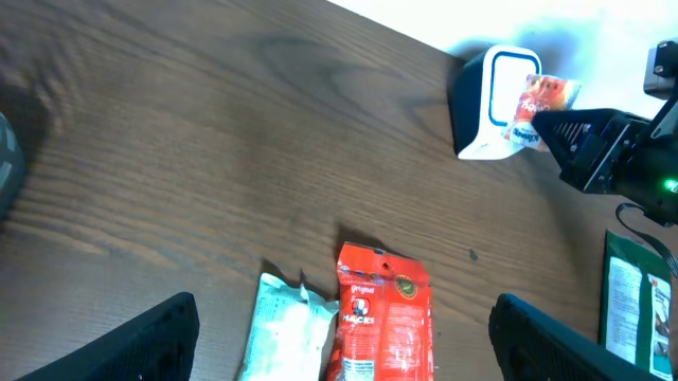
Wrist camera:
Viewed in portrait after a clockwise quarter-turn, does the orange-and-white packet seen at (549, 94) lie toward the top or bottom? bottom
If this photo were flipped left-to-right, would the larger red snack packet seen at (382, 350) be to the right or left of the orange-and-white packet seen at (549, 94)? right
